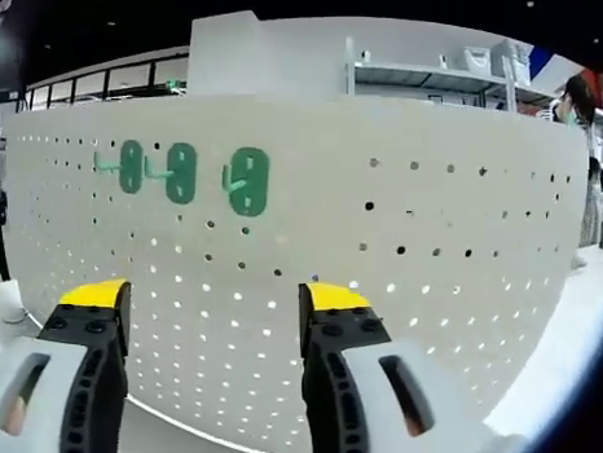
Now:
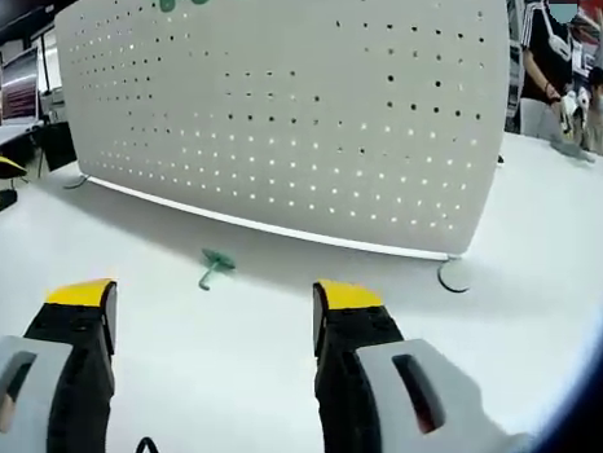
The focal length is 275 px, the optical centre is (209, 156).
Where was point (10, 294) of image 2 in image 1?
out of view
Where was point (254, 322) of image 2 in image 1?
out of view
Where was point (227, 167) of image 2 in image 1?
[189, 393]
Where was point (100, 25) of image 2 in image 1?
[48, 161]
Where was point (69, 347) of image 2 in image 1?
on the gripper
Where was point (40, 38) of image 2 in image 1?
[30, 93]
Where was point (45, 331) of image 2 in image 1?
on the gripper
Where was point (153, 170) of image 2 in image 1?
hidden
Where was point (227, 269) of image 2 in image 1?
out of view
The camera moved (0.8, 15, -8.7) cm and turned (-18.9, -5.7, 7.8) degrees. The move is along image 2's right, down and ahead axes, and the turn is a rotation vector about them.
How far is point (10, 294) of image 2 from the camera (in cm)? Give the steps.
In image 1: out of view, so can't triangulate
Depth: about 24.6 cm
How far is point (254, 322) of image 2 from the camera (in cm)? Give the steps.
In image 1: out of view, so can't triangulate
Depth: about 22.1 cm
